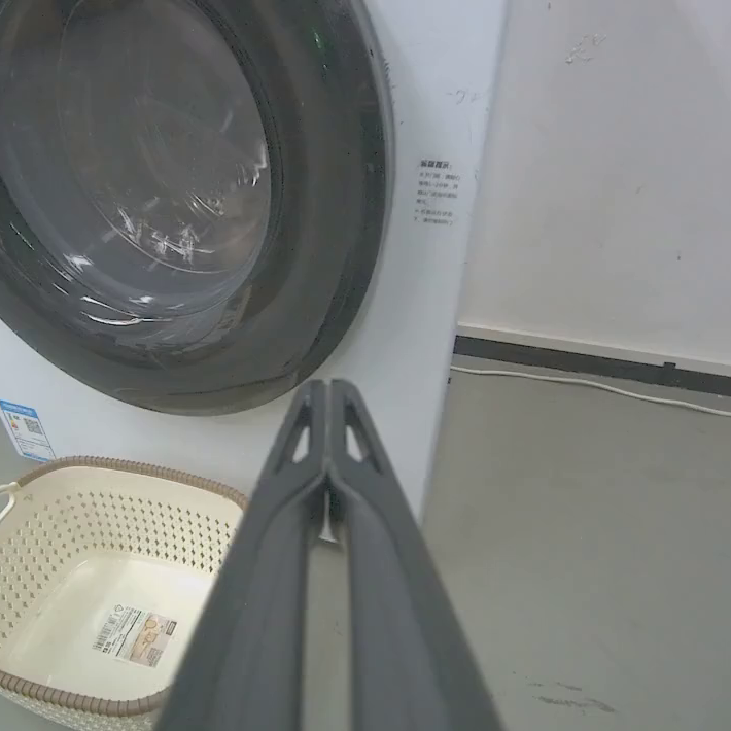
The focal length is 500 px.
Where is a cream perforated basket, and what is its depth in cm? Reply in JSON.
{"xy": [59, 608], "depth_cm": 59.4}
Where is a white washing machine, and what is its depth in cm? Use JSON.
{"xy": [187, 163], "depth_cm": 45.5}
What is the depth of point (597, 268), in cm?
87.0
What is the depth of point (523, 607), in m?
0.597
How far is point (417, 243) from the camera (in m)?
0.393
